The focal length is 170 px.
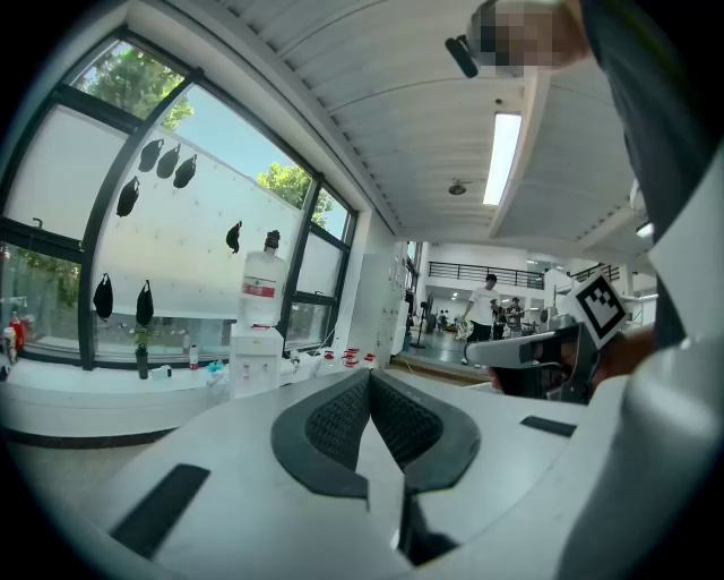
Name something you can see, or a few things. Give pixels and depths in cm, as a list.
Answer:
- dispenser (259, 339): 83.2 cm

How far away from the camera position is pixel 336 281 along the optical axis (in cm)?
248.4

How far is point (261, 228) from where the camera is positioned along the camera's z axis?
138.7 cm

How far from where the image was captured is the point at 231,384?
727 mm

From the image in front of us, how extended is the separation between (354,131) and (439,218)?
2.11 meters

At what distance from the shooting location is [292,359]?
163.3 cm

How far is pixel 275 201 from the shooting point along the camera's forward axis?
4.781 ft

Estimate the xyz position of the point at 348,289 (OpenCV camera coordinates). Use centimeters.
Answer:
(-26.1, 3.6, 248.5)

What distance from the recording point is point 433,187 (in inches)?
84.20

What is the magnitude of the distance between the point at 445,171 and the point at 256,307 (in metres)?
2.41

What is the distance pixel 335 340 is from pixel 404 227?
2.73 m

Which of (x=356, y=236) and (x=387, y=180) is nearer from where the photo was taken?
(x=387, y=180)

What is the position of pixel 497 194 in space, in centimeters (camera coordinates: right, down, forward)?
(141.4, -100.8, 145.4)

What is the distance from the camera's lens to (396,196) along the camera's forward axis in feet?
8.40

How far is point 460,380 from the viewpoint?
7.933ft

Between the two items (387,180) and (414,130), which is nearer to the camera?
(414,130)

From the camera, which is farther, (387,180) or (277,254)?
(387,180)

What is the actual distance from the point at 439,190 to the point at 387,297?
67.83 inches
